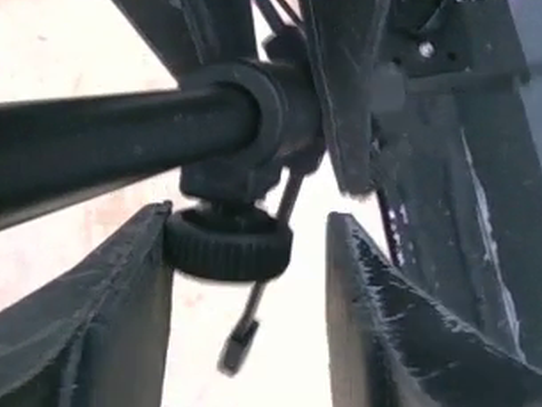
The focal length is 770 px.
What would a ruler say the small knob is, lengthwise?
2.1 centimeters.
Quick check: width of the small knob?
1.2 centimeters.
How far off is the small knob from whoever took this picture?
11.9 centimeters.
